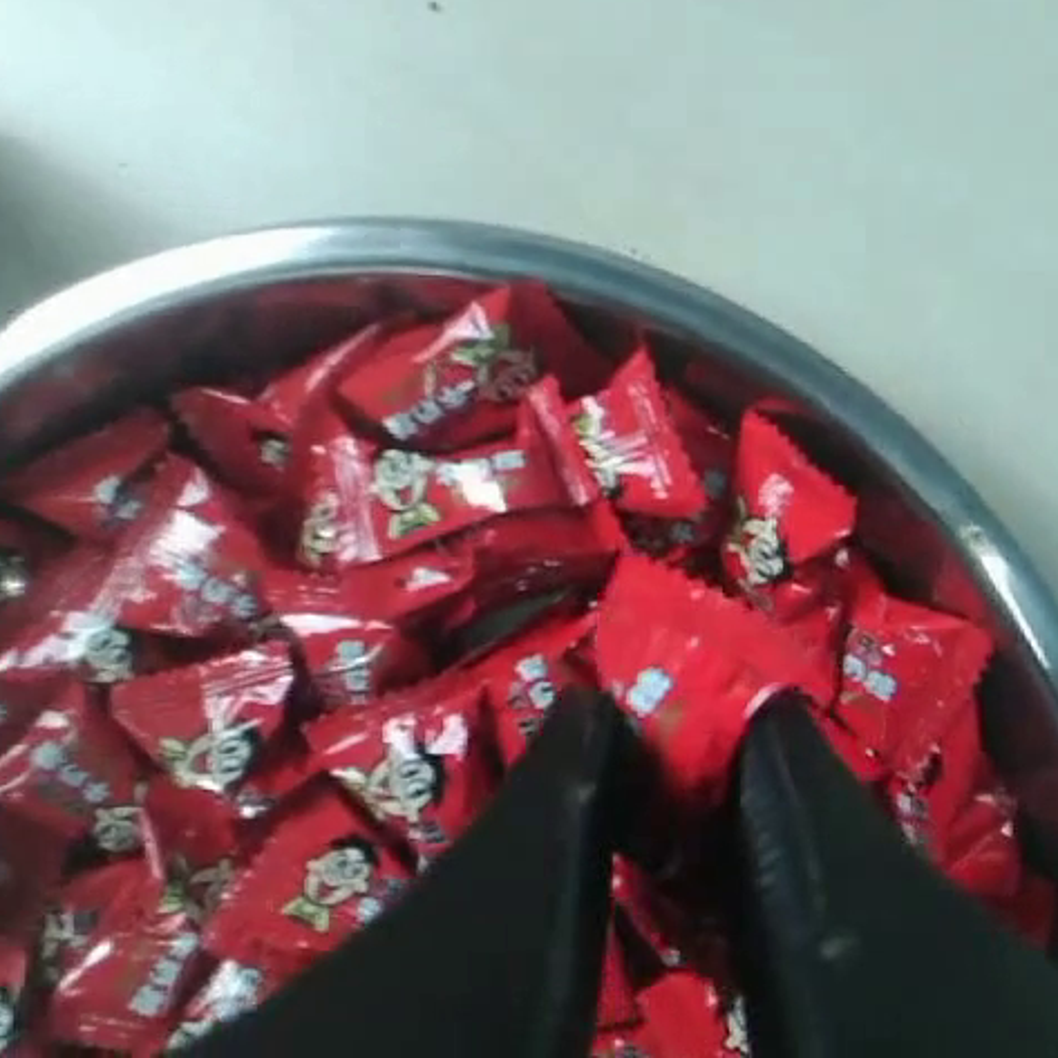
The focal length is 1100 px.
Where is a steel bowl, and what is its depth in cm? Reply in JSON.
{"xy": [157, 320], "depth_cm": 17.4}
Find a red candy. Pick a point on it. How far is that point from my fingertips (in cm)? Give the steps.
Where the fingertips would meet: at (678, 766), depth ~ 12.0 cm
Red candy: at (206, 716), depth ~ 18.7 cm
Ahead = object depth - fingertip depth = 18.7 - 12.0 = 6.7 cm
Right of the fingertips ~ -8.0 cm
Down from the fingertips ~ 0.9 cm
Total distance = sqrt(ahead**2 + right**2 + down**2) = sqrt(6.7**2 + (-8.0)**2 + 0.9**2) = 10.5 cm
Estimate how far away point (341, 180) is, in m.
0.205
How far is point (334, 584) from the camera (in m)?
0.184
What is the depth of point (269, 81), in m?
0.205
